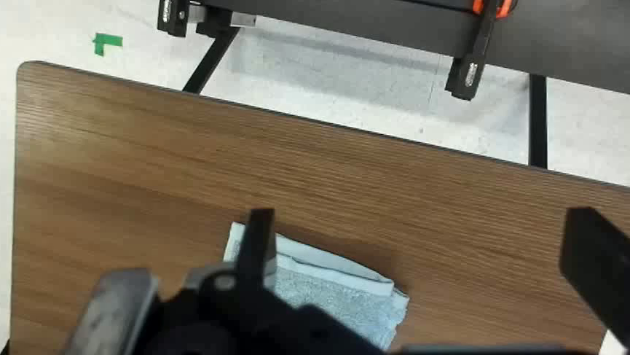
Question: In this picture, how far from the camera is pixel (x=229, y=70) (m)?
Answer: Approximately 1.21 m.

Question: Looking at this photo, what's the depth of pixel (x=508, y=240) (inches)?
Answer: Looks like 19 in.

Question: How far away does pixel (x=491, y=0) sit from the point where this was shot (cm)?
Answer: The depth is 42 cm.

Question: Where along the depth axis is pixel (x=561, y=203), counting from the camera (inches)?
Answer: It's about 18 in away.

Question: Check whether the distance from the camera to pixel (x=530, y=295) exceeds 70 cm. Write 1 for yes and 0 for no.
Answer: 0

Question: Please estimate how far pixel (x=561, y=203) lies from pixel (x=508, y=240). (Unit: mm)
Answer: Looks like 57 mm.

